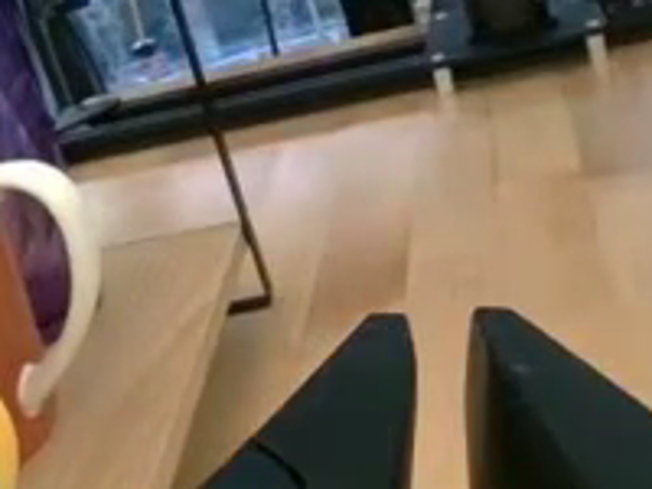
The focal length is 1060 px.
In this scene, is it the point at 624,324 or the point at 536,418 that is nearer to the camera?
the point at 536,418

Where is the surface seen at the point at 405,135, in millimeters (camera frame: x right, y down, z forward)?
(52, -72, 686)

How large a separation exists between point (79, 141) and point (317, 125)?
198 mm

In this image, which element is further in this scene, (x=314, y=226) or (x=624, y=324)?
(x=314, y=226)

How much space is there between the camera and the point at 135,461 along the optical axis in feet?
1.167

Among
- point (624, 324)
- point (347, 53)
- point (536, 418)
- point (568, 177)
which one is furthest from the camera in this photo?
point (347, 53)

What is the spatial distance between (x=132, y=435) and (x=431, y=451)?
0.353ft

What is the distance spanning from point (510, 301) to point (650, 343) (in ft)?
0.237

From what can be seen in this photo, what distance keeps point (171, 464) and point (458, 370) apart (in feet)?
0.434

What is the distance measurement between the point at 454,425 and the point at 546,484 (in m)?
0.329

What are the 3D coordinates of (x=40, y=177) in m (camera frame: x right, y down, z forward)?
(-0.088, -0.021, 0.327)

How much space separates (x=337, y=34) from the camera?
116.9 cm

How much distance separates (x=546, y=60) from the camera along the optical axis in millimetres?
736

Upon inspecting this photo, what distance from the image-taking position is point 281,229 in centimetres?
60.3

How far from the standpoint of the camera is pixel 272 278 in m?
0.551

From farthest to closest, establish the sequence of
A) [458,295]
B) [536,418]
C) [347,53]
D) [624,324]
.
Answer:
[347,53]
[458,295]
[624,324]
[536,418]

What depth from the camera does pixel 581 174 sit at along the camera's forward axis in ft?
1.842

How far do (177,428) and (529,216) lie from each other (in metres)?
0.240

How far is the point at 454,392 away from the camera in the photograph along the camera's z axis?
420mm

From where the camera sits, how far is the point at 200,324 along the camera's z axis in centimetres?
43.0

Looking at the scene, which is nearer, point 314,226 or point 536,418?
point 536,418

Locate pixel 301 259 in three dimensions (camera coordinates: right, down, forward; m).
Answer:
(-0.013, 0.007, 0.561)

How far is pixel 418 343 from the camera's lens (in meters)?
0.458
